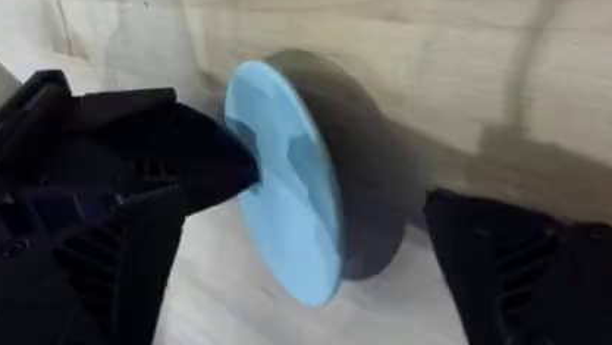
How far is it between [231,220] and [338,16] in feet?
0.529

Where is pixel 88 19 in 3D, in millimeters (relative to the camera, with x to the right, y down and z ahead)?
(-160, -113, 391)

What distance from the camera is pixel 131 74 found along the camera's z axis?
36.8 centimetres

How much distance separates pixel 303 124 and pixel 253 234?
0.131 meters

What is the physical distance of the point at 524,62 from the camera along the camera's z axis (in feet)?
0.543

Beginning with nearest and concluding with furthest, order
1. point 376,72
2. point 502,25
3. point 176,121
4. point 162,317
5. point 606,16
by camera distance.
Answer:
point 606,16 < point 502,25 < point 376,72 < point 176,121 < point 162,317

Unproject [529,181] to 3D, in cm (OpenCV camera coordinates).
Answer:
(7.4, 0.3, 17.8)

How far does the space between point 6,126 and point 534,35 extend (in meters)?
0.221

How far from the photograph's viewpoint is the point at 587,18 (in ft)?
0.487

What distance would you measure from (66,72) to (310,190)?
32.9 centimetres

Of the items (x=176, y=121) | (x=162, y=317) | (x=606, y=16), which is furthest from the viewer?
(x=162, y=317)

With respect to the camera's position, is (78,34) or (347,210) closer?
(347,210)

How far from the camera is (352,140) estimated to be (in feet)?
0.759

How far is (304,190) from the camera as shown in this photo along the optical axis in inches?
8.98

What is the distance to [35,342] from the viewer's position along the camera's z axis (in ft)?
0.382

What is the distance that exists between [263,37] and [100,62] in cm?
19.9

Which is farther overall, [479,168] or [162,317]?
[162,317]

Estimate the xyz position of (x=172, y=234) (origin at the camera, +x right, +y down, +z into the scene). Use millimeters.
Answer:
(-44, 20, 179)

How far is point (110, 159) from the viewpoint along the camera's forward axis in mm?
244

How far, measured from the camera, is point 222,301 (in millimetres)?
378

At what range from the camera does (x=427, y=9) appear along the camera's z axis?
184mm

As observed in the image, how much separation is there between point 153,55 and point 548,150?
0.249 meters
